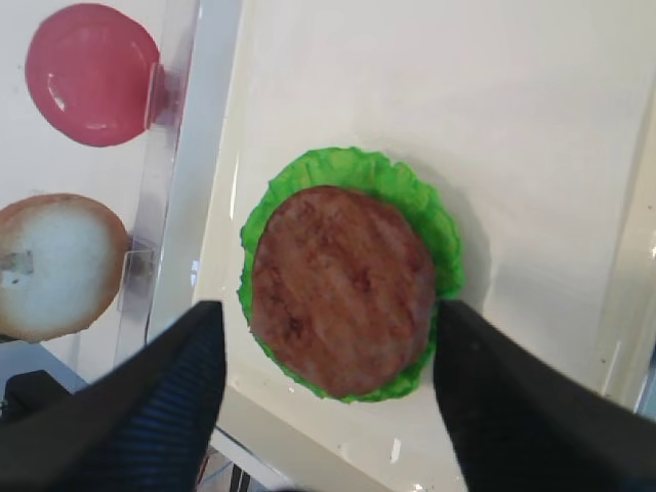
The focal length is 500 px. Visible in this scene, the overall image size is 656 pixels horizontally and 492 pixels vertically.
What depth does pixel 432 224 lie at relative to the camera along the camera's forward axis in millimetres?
210

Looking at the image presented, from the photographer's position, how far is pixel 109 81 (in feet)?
0.954

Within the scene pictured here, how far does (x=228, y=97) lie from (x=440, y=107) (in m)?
0.134

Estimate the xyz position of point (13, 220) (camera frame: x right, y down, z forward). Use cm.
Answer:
(-17.9, -0.5, 28.5)

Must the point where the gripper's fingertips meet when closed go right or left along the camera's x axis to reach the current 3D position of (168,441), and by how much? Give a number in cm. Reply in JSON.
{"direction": "left", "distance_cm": 2.7}

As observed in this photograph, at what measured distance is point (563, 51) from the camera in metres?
0.196

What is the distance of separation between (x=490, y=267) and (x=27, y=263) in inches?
10.16

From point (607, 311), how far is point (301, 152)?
16.1 centimetres

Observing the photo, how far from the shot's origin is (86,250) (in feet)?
1.052

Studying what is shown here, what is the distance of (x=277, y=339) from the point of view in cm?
22.3

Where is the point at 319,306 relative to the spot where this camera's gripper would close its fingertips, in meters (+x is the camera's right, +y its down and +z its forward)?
(-0.004, 0.007, 0.088)

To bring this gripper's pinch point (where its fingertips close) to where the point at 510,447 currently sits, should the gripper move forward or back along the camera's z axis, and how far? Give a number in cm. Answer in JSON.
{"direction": "back", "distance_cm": 4.4}

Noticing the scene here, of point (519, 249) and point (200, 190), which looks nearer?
point (519, 249)

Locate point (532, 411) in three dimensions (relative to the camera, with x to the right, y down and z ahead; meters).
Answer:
(0.029, 0.026, 0.072)

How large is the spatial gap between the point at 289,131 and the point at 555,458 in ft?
0.760

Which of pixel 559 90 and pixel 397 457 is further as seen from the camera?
pixel 397 457

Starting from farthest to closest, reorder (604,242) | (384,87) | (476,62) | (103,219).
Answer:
(103,219) > (384,87) > (476,62) > (604,242)

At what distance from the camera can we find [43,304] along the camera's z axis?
308 mm

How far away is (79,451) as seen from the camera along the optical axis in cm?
6.0

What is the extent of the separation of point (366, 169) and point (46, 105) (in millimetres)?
180

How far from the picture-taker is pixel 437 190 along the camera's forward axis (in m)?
0.228

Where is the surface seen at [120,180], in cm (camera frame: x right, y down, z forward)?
(-15.1, -3.5, 36.0)

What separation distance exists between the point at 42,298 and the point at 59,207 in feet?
0.186

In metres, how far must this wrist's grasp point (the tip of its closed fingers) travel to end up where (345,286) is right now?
0.082

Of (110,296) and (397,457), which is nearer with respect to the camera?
(397,457)

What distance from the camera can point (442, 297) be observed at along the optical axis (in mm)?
206

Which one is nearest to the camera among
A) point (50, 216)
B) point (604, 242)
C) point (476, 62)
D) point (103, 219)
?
point (604, 242)
